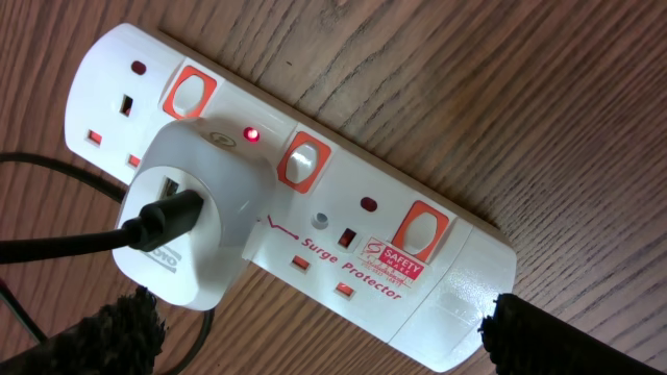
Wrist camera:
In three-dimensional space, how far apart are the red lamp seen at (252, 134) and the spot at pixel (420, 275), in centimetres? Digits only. 8.8
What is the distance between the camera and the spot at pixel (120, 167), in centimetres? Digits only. 15.3
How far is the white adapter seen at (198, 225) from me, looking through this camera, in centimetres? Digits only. 10.8
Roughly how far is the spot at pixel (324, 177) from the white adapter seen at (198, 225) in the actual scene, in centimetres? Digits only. 5.1
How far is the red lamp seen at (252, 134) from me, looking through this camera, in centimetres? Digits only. 13.6
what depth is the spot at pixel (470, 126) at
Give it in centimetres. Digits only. 14.1
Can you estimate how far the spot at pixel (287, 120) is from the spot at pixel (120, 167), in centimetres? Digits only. 8.1
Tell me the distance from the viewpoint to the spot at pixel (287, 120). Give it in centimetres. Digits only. 13.7
